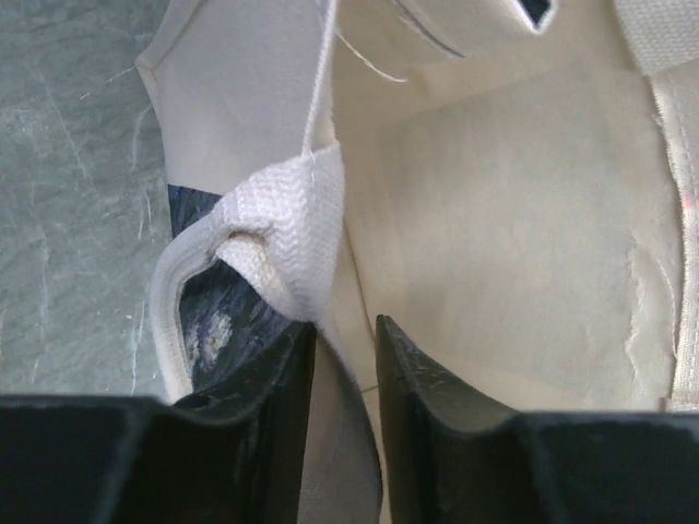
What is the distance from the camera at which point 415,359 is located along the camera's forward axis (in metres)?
0.100

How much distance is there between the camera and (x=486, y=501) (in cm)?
4.1

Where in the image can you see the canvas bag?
(514, 219)

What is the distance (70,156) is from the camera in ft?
1.051

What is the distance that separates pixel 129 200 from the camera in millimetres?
337

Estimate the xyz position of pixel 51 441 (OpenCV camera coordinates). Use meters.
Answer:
(-0.022, 0.013, 0.032)

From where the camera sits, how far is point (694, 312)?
225mm

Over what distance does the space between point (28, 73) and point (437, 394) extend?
14.72 inches

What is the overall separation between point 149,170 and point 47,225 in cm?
8.4

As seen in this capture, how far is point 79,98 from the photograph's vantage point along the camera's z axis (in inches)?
12.56

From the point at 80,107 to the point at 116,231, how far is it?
0.096m

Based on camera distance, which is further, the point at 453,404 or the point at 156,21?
the point at 156,21

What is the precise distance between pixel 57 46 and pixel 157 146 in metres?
0.095

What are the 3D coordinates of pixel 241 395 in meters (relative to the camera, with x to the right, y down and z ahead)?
(-0.019, 0.024, 0.078)

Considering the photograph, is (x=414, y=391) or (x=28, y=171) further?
(x=28, y=171)

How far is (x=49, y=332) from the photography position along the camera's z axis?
0.325 meters

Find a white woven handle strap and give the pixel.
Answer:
(289, 234)

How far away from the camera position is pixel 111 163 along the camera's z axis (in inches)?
13.01

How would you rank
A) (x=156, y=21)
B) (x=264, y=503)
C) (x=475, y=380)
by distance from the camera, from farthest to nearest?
(x=156, y=21) → (x=475, y=380) → (x=264, y=503)
